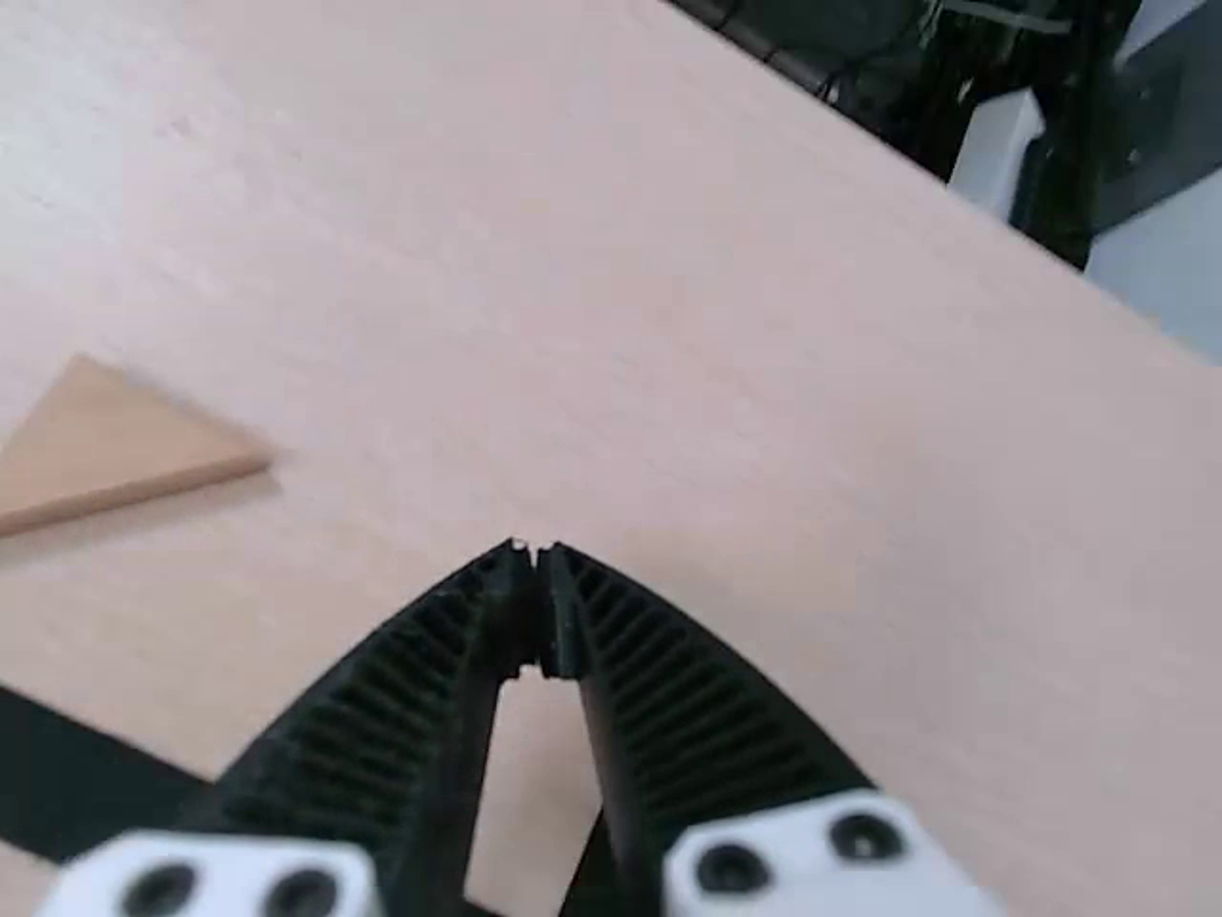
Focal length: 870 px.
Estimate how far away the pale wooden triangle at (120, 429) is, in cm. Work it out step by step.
Physical span ~ 2.5 cm
Opposite edges: (104, 363), (138, 503)
Span in pixels = sqrt((138 - 104)**2 + (503 - 363)**2) = 144 px
Depth = focal length * physical span / span in pixels = 870 * 2.5 / 144 = 15.1 cm
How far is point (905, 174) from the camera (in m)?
0.21
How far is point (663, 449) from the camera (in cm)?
17.8
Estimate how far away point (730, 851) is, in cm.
7.6
